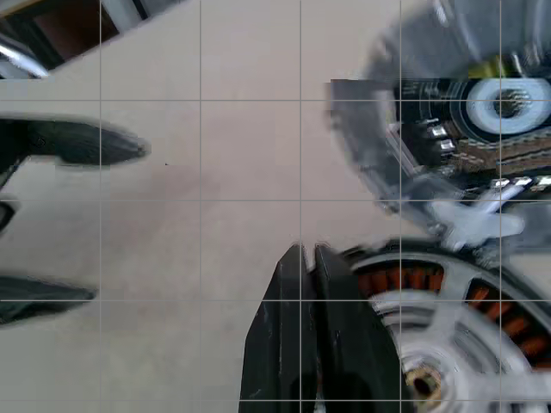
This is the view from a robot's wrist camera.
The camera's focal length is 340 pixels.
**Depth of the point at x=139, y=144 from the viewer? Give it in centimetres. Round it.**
18 centimetres or so.

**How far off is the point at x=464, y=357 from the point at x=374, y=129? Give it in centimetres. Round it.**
It's about 8 centimetres.

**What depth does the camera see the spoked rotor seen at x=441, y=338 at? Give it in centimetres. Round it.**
It's 10 centimetres away.

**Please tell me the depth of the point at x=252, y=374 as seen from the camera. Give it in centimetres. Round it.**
The camera is 6 centimetres from the point at x=252, y=374.

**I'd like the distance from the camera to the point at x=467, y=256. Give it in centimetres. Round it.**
11 centimetres.

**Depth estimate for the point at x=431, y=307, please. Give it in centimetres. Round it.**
11 centimetres or so.

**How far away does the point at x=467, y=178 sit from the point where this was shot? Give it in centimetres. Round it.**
It's 10 centimetres away.

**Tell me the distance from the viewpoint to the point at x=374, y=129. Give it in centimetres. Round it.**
About 11 centimetres.

